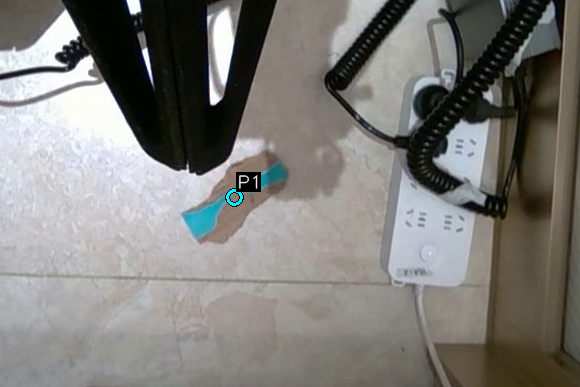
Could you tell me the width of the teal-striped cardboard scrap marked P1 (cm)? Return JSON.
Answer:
{"estimate_cm": 5.1}
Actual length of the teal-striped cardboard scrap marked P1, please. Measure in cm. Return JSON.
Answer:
{"estimate_cm": 13.1}
